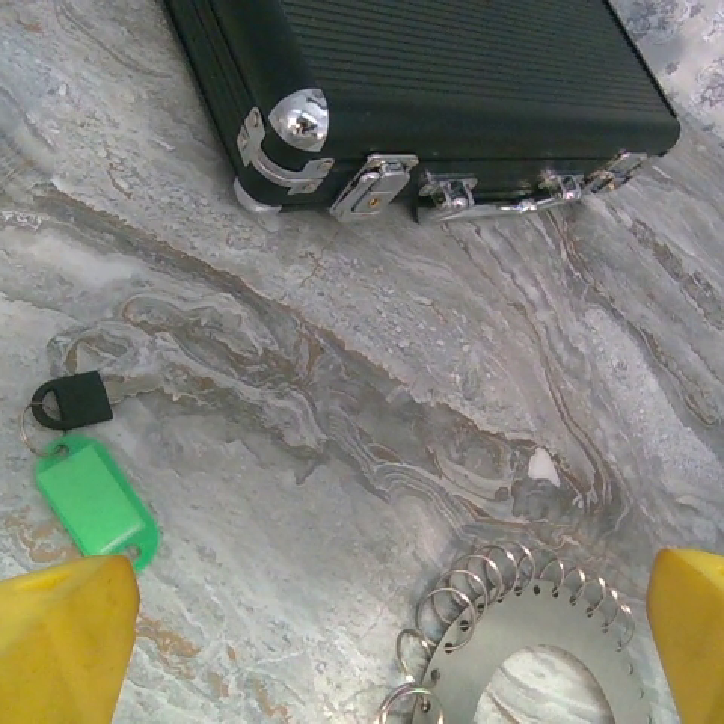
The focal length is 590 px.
Are my fingertips within 0.4 metres of the black case near (486, 106)?
Answer:
Yes.
From where this photo was taken, how far away is the green key near (80, 478)?
Answer:
0.185 metres.
How far left or right should I steer the arm to line up with the green key near (80, 478)?
Answer:
0.097 metres to the left.
